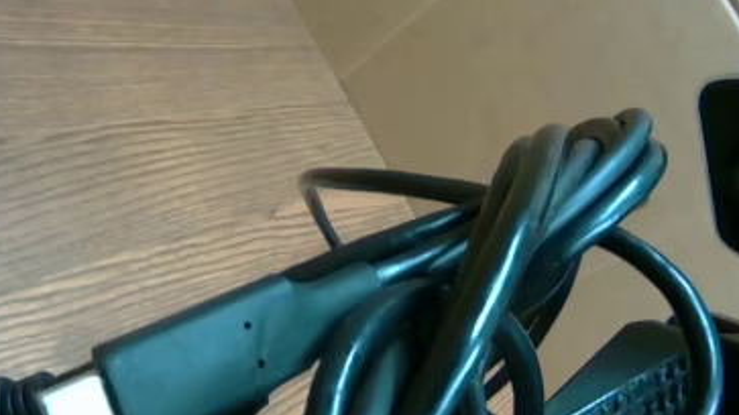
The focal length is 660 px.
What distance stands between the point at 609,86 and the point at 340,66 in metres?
0.35

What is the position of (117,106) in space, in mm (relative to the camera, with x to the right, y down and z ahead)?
(-236, -94, 613)

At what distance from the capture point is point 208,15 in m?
0.78

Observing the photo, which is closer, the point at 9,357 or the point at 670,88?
the point at 9,357

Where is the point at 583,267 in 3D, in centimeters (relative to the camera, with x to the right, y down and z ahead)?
(25.3, 7.2, 79.7)

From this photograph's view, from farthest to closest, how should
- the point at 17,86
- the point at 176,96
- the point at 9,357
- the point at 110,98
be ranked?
the point at 176,96
the point at 110,98
the point at 17,86
the point at 9,357

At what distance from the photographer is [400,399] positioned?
87 mm

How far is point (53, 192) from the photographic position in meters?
0.52

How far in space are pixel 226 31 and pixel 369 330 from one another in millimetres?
761

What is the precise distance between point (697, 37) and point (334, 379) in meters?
0.72

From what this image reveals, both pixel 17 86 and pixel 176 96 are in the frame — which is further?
pixel 176 96

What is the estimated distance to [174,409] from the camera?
91 millimetres

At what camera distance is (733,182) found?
14.4cm

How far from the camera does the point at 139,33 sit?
682mm

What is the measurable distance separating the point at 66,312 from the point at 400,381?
455 millimetres

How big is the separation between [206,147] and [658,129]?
47.7 centimetres

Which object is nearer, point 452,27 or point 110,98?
point 110,98

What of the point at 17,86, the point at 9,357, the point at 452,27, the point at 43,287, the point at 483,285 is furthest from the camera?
the point at 452,27

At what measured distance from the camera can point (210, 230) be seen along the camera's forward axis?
62.2 centimetres

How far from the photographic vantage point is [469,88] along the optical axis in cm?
83.0

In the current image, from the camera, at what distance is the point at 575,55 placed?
0.76 m

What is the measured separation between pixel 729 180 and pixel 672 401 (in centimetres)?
5.0

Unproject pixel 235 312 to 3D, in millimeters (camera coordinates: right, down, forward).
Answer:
(-20, 15, 96)
